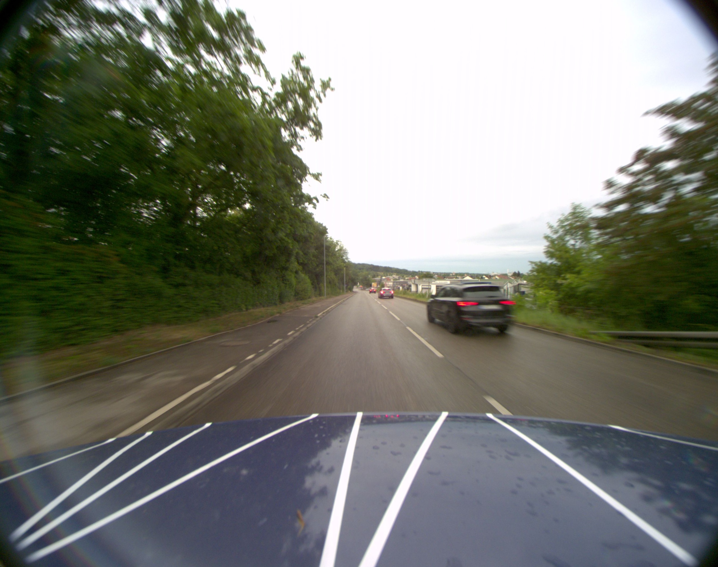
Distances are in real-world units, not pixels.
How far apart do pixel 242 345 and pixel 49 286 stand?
4000 mm

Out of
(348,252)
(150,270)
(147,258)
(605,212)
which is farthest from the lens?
(348,252)

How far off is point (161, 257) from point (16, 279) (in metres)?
5.36

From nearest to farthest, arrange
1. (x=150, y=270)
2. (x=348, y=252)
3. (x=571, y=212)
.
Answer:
(x=150, y=270) → (x=571, y=212) → (x=348, y=252)

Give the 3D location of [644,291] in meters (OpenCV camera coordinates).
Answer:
(7.02, 0.12, 6.23)

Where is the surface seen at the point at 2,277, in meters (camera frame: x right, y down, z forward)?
(-6.27, -0.15, 4.42)

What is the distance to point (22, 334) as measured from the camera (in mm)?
4780

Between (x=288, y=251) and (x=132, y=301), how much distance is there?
11110 millimetres

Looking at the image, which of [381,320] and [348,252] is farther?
[348,252]

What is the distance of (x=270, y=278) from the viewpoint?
18874 millimetres

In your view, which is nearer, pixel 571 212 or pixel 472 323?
pixel 472 323

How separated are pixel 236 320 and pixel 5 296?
7.23 m

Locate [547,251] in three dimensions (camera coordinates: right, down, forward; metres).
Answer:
(11.15, -2.05, 15.06)

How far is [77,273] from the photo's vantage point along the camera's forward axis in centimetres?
552

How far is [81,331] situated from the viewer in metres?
5.84

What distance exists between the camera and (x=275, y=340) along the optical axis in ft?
25.9

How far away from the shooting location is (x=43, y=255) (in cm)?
499

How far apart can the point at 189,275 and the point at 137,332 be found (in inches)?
116

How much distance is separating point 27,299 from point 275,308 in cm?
1260

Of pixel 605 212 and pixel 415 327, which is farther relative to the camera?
pixel 415 327

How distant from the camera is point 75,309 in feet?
18.1

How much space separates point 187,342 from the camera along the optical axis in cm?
712

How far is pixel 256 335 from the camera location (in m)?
8.97
